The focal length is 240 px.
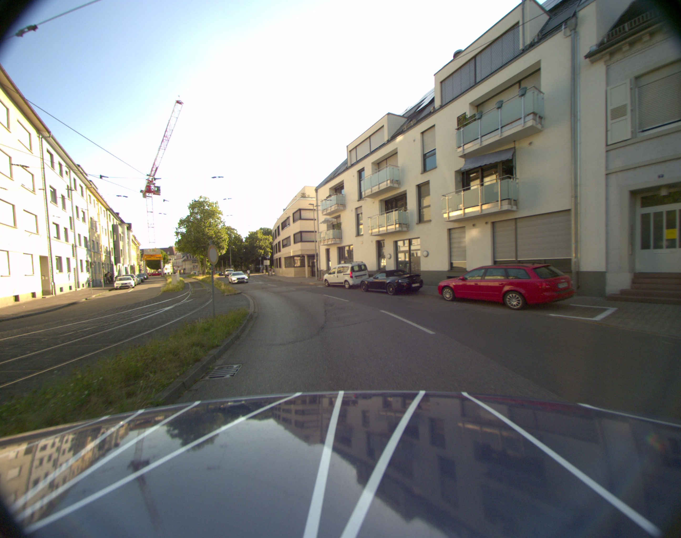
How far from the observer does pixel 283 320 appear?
7931 mm

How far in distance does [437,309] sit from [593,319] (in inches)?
172

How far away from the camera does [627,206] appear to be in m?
7.87

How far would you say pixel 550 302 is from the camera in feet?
22.6

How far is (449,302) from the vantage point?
991 centimetres

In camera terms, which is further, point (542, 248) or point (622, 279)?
point (542, 248)

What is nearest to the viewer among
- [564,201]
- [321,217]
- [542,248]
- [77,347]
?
[77,347]

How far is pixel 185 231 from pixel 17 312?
133 ft

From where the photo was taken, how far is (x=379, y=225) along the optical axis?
16.9 metres

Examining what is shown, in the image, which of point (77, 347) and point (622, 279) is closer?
point (77, 347)

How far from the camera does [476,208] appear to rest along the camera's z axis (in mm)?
11053

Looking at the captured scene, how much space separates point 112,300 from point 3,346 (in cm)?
1190

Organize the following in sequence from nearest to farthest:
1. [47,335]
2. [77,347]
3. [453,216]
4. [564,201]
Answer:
[77,347] < [47,335] < [564,201] < [453,216]

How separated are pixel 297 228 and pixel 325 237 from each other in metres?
10.8

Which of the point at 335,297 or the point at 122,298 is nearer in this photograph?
the point at 335,297

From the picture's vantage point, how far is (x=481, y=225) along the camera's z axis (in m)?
11.9

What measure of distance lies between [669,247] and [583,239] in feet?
6.47

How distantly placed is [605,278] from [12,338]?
19.5 m

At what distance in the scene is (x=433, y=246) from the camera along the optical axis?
14308 millimetres

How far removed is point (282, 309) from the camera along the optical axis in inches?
394

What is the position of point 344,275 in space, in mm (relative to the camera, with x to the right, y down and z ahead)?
(211, 262, 16783)

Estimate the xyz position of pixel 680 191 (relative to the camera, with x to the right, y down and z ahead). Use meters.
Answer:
(9.93, -2.35, 7.02)

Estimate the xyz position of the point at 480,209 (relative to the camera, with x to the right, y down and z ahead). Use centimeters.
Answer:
(630, -283, 1087)
